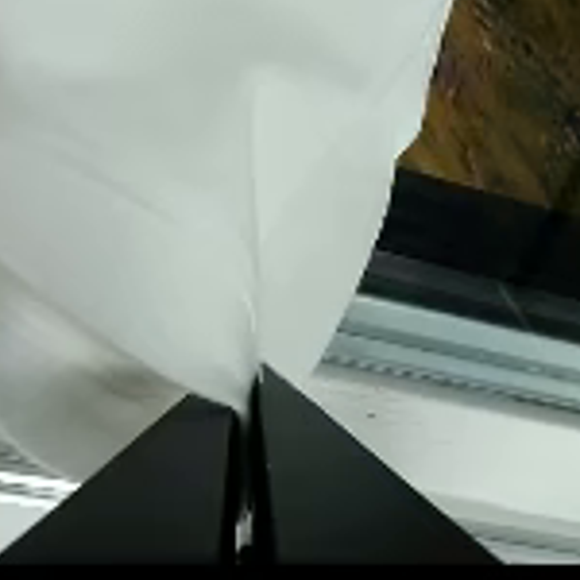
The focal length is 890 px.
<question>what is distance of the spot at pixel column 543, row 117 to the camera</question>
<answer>Roughly 38.7 centimeters.</answer>
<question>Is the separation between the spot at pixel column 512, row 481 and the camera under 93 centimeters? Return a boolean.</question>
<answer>True</answer>
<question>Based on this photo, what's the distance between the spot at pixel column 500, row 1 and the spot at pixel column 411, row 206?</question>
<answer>Straight line: 9.3 centimeters.</answer>
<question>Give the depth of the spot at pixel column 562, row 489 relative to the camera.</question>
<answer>It's 49.7 centimeters away.</answer>
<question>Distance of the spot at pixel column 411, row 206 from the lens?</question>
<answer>The depth is 40.0 centimeters.</answer>
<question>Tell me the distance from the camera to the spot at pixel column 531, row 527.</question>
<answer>Around 50.8 centimeters.</answer>
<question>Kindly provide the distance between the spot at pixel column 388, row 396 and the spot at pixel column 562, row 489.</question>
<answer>12.3 centimeters or so.</answer>
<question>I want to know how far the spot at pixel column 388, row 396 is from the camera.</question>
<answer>45.2 centimeters, roughly.</answer>
